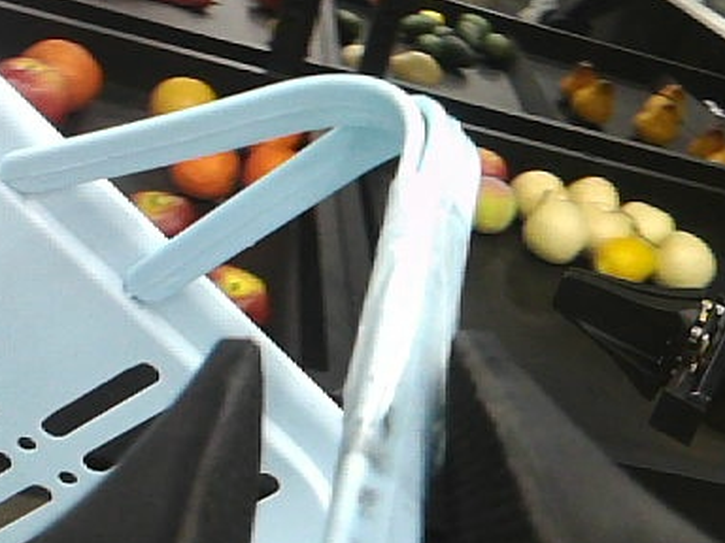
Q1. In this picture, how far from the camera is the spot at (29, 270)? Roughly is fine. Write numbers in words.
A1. ten inches

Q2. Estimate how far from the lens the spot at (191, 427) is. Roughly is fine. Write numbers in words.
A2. four inches

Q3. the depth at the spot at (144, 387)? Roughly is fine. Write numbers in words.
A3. eleven inches

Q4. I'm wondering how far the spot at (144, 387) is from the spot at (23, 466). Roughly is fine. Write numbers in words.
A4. two inches

